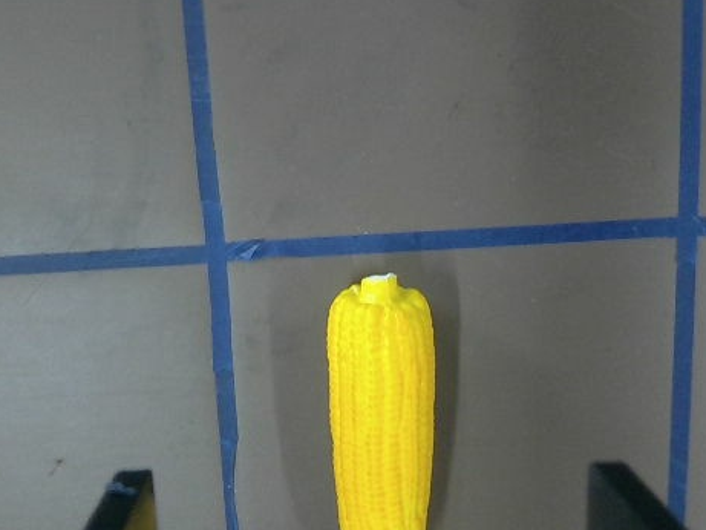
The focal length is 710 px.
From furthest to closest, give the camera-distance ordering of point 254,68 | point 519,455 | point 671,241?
point 519,455 → point 671,241 → point 254,68

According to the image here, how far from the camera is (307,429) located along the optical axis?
378 millimetres

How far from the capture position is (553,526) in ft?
1.296

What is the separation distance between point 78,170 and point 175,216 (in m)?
0.052

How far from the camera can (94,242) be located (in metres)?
0.351

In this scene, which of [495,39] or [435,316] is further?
[435,316]

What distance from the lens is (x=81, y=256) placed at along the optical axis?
13.88 inches

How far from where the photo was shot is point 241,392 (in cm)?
37.2

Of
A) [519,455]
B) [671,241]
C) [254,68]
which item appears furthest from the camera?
[519,455]

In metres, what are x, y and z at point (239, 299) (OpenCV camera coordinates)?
(-0.058, 0.018, 0.361)

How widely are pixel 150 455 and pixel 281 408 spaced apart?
0.075 meters

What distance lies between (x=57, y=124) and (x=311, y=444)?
20.8 cm

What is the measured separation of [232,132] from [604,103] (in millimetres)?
180

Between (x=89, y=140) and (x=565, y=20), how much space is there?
235 millimetres

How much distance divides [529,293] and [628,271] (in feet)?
0.165

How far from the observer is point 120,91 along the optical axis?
1.097 ft

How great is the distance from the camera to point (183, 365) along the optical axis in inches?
14.47

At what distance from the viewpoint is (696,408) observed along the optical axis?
1.254 feet

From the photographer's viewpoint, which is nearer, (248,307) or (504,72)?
(504,72)

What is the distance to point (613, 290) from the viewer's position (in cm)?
36.6

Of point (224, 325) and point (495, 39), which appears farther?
point (224, 325)

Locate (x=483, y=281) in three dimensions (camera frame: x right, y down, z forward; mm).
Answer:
(65, 8, 363)

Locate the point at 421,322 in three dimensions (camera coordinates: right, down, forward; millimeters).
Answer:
(31, 26, 329)
